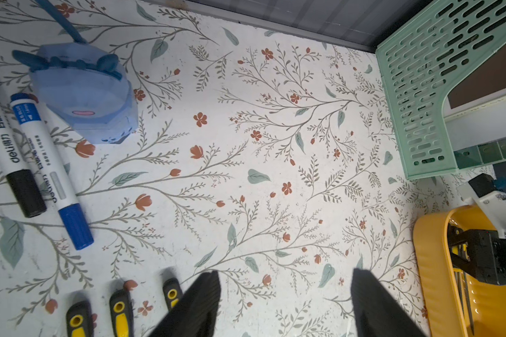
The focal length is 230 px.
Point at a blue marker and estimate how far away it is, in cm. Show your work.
Position in the image: (23, 105)
Opposite edges: (19, 93), (84, 247)
Size in pixels = sqrt((84 - 19)**2 + (247 - 93)**2) = 167 px
Physical size ~ 14.0 cm
Depth = focal length * physical size / size in pixels = 230 * 14.0 / 167 = 19.3 cm
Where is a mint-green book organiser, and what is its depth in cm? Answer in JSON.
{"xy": [449, 39], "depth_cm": 34.5}
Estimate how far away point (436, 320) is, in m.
0.355
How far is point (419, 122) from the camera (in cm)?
39.7
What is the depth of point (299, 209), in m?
0.316
